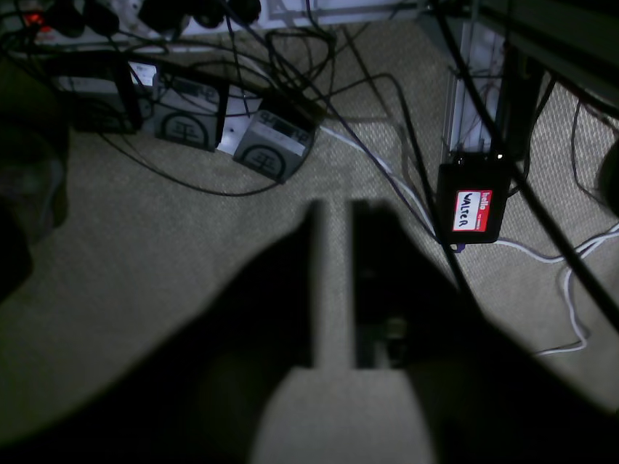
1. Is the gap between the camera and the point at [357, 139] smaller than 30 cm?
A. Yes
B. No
B
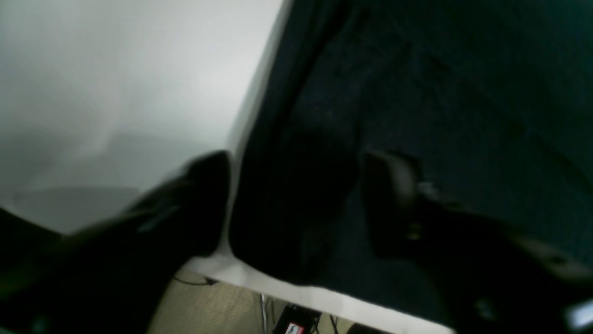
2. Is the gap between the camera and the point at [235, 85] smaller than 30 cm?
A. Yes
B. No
A
